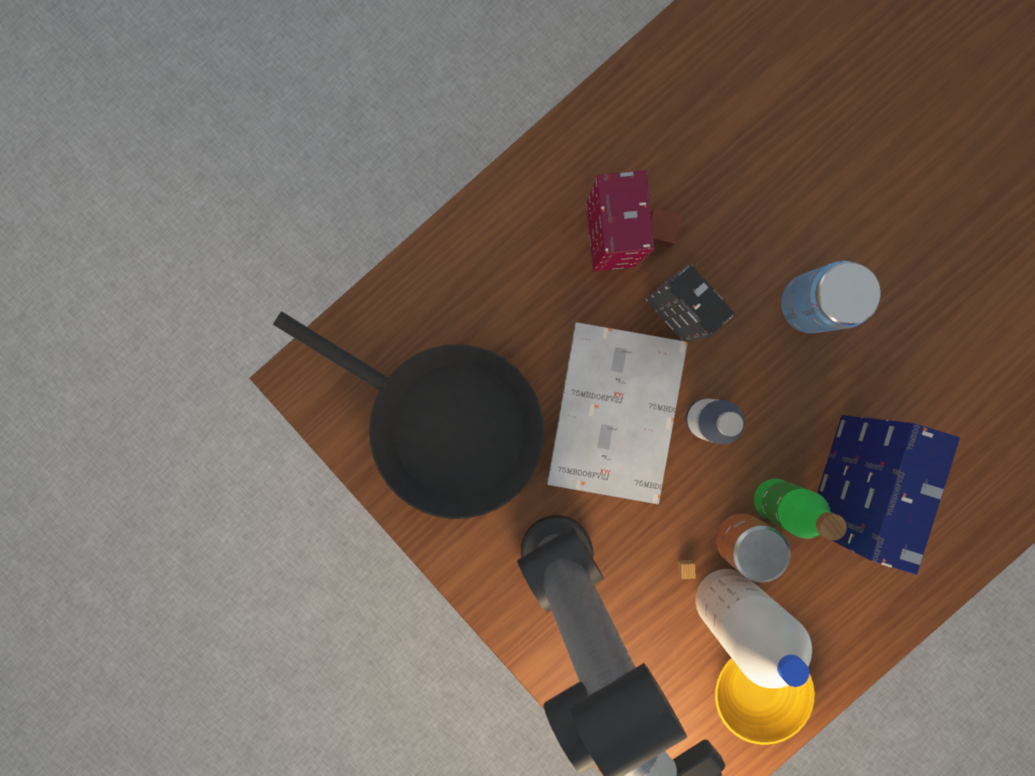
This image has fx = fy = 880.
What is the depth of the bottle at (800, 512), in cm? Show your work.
Actual size ≈ 5.8 cm
Opposite edges: (790, 532), (811, 491)
Apparent size = √((811 − 790)² + (532 − 491)²) = 46 px
Depth = focal length × actual size ÷ apparent size = 880 × 5.8 ÷ 46 = 111.0 cm
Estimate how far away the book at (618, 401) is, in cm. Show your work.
Actual size ≈ 23.0 cm
Opposite edges: (602, 494), (631, 332)
Apparent size = √((631 − 602)² + (494 − 332)²) = 165 px
Depth = focal length × actual size ÷ apparent size = 880 × 23.0 ÷ 165 = 122.7 cm
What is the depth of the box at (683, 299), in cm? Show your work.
Actual size ≈ 8.5 cm
Opposite edges: (667, 280), (713, 332)
Apparent size = √((713 − 667)² + (332 − 280)²) = 69 px
Depth = focal length × actual size ÷ apparent size = 880 × 8.5 ÷ 69 = 108.4 cm
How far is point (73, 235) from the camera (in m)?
1.903
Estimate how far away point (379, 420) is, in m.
1.216
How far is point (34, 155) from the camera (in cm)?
190.2
